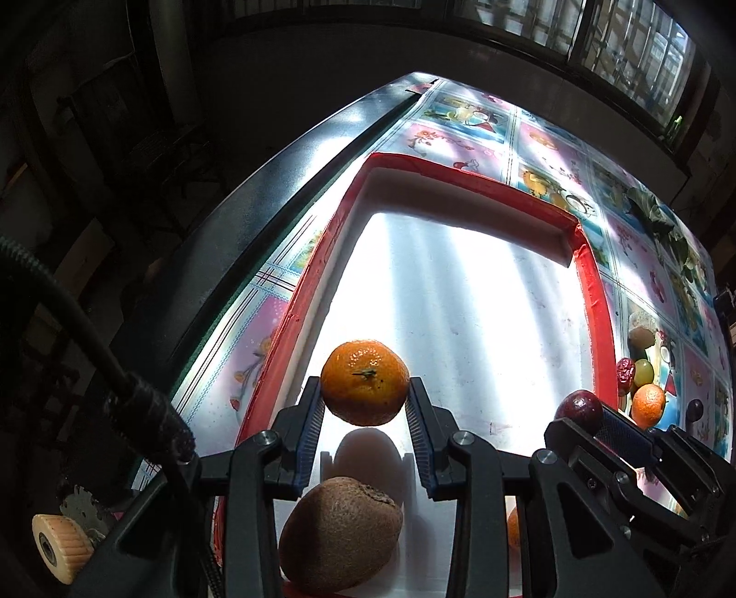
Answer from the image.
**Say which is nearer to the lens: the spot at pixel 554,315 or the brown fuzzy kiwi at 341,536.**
The brown fuzzy kiwi at 341,536

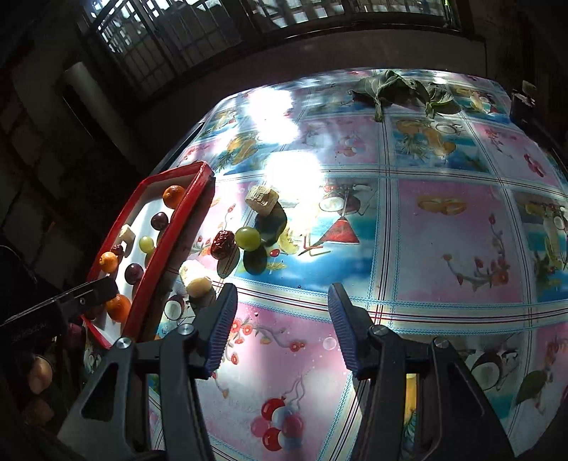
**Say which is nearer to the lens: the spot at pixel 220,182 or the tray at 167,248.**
The tray at 167,248

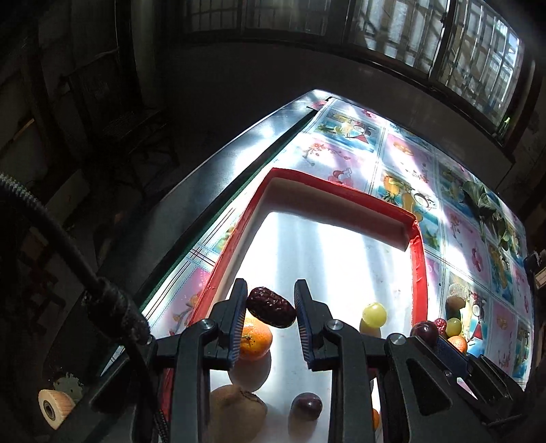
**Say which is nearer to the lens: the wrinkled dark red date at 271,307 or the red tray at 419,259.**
The wrinkled dark red date

